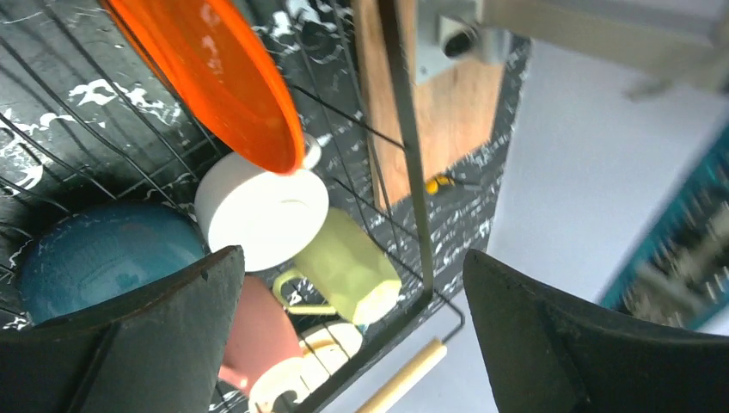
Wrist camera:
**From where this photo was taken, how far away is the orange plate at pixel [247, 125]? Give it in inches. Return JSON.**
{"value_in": 8.9}

